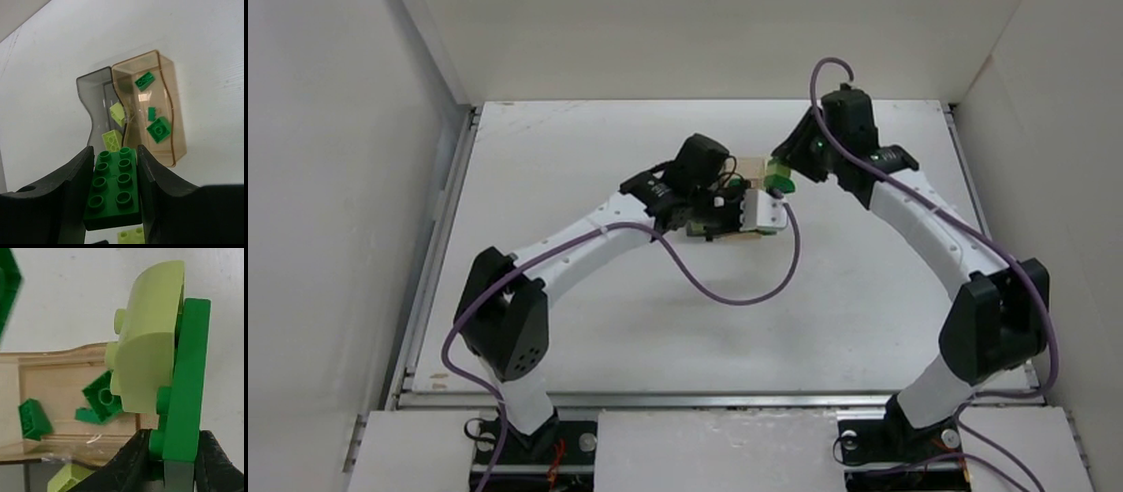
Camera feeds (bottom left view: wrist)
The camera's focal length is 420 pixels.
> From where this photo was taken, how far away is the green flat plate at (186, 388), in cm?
12.3 cm or so.
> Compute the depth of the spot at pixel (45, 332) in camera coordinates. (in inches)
The camera is 15.0 in from the spot at pixel (45, 332).
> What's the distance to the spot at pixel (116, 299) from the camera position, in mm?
Roughly 345 mm.
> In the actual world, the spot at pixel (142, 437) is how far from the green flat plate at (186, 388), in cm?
Around 2.2 cm, point to point.
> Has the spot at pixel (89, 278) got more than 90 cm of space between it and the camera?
No.
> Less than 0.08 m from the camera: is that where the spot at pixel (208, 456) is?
No.
